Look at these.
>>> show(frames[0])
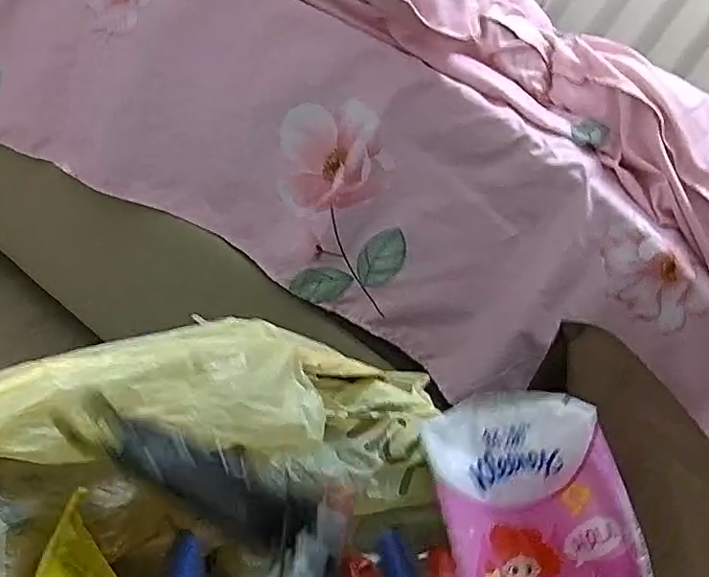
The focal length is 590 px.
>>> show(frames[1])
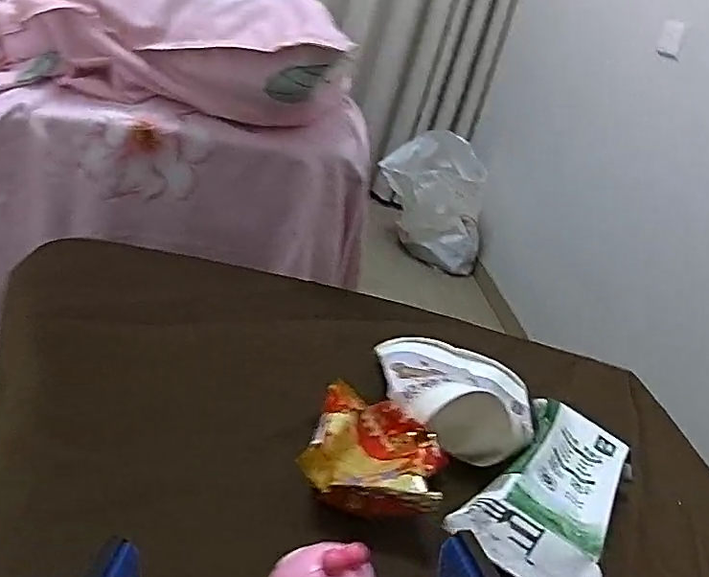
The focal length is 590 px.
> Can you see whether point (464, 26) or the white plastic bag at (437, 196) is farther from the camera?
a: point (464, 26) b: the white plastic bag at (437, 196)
a
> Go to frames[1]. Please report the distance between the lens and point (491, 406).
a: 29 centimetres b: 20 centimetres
a
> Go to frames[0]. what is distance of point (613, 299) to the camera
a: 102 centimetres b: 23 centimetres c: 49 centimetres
c
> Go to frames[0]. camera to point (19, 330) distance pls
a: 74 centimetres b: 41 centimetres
a
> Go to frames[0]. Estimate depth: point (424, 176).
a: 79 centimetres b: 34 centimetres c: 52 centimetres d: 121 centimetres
c
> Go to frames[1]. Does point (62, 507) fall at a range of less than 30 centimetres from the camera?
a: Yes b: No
a
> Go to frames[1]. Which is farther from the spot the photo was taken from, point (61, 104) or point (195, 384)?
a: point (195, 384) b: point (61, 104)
b
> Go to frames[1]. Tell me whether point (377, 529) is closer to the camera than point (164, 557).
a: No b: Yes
a
